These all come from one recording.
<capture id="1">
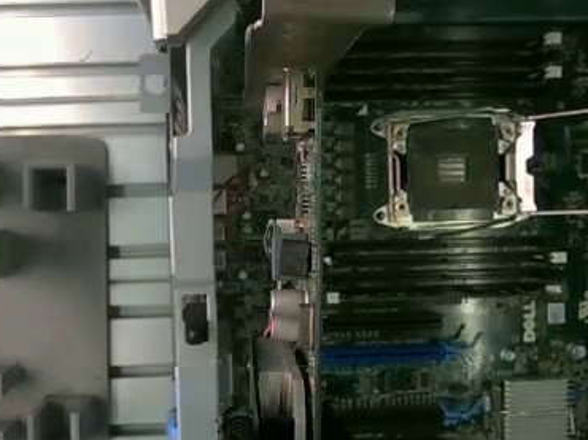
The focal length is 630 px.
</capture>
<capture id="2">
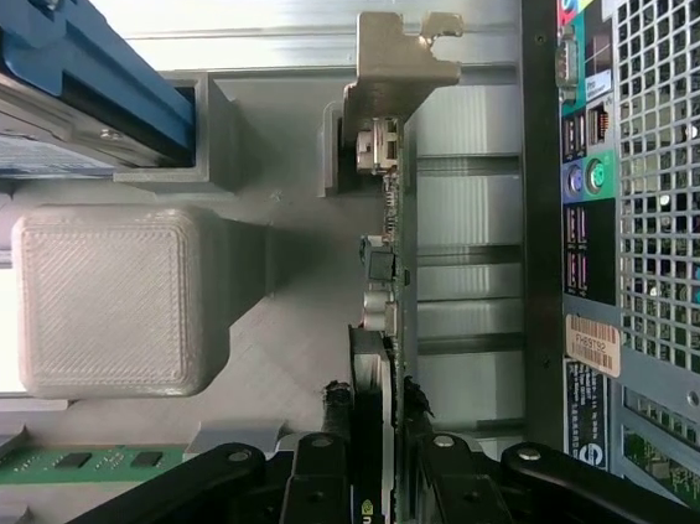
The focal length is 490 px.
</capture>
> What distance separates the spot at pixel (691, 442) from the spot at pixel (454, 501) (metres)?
0.122
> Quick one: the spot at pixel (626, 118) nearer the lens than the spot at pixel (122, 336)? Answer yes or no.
No.
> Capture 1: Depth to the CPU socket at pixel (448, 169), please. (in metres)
0.404
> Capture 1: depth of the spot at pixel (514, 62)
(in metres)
0.407
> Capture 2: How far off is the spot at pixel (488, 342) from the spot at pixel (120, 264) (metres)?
0.182
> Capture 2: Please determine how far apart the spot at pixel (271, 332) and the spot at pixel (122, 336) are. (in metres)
0.145
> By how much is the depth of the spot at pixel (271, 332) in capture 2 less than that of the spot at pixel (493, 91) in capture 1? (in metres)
0.194
